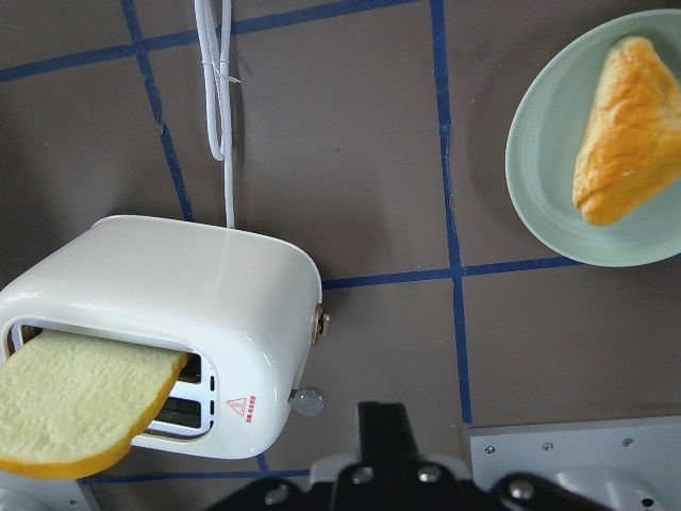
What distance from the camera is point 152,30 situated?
404mm

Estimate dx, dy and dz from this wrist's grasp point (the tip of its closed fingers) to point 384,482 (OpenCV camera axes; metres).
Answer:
(-0.002, -0.008, -0.049)

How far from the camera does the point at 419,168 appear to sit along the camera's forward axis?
42.6cm

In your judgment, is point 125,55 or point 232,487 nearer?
point 125,55

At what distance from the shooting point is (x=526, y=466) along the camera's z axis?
1.768 feet

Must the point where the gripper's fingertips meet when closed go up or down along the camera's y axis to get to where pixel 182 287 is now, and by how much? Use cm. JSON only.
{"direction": "up", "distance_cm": 3.4}

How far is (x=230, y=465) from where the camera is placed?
0.595 m

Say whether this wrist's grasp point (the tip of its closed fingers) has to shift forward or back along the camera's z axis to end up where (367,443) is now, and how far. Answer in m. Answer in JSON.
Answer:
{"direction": "back", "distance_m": 0.030}

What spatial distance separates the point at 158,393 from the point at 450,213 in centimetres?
27.7

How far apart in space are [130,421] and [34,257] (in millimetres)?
297

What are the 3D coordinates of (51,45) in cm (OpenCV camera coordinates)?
(-25.2, -17.7, 41.7)

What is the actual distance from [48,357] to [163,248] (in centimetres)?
11.6

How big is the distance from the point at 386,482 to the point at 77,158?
17.93 inches

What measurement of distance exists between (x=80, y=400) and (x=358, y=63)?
31.5cm

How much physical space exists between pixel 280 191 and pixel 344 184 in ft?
0.193

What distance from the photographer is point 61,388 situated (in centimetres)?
31.3

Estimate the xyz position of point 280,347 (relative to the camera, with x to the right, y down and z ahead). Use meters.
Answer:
(-0.048, 0.069, 0.355)

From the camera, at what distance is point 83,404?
30.4cm

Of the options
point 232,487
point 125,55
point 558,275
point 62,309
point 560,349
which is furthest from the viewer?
point 232,487

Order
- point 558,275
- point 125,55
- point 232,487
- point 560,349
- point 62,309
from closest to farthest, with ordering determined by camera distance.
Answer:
point 62,309 → point 125,55 → point 558,275 → point 560,349 → point 232,487

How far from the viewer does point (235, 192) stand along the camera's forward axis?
452 millimetres

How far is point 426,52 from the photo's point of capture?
1.274ft

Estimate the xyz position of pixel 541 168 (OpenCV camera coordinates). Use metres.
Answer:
(0.161, -0.069, 0.407)

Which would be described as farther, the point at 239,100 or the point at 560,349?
the point at 560,349

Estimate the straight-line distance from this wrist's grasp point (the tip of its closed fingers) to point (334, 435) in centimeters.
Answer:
42.7

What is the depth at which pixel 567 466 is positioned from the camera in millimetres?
534

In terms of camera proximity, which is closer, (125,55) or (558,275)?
(125,55)
